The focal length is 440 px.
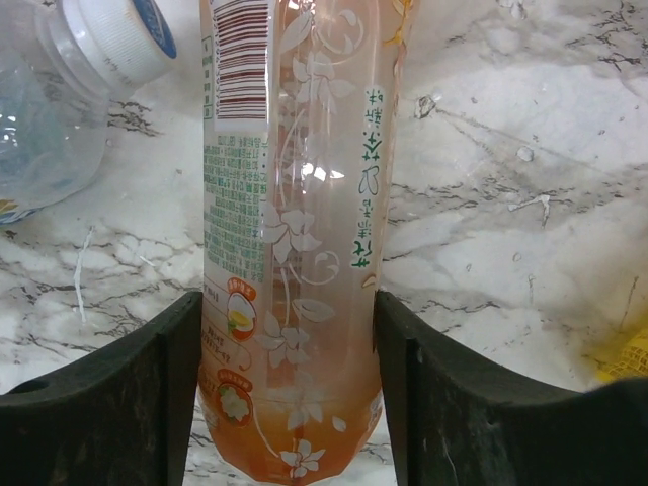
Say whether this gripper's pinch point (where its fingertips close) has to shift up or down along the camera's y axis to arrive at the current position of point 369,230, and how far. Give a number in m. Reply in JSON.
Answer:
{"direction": "up", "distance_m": 0.023}

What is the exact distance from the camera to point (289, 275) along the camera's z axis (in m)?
0.115

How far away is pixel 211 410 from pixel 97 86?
102 mm

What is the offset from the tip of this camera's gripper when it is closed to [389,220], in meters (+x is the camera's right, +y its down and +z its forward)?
(0.037, -0.028, 0.023)

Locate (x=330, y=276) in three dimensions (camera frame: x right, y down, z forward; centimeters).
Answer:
(0.2, 0.9, 11.7)

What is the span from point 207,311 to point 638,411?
0.112 meters

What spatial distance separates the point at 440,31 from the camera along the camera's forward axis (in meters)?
0.157

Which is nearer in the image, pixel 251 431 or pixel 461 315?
pixel 251 431

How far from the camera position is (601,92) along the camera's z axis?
0.159m

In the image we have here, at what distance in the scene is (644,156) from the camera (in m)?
0.164

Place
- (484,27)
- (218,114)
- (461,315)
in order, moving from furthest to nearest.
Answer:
(461,315) → (484,27) → (218,114)

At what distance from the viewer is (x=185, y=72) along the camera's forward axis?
0.163 meters

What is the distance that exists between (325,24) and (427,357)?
7.9cm

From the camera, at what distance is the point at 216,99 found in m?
0.115

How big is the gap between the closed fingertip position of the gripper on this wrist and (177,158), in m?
0.073

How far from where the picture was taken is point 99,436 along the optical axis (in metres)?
0.070

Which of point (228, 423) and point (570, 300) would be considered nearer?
point (228, 423)

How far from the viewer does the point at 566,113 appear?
0.530 feet

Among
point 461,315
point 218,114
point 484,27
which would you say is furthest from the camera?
point 461,315

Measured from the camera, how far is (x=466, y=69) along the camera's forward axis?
160mm

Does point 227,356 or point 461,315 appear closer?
point 227,356

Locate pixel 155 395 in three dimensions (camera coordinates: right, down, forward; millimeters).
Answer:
(-38, 34, 96)

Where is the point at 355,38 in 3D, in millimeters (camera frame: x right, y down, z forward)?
(8, -50, 107)

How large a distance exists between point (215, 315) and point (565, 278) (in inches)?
5.32

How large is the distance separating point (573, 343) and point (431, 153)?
97mm

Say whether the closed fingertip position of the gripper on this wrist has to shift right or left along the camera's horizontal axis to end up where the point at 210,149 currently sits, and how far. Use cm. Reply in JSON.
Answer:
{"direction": "left", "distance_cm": 2.0}

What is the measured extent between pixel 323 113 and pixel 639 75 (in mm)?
125
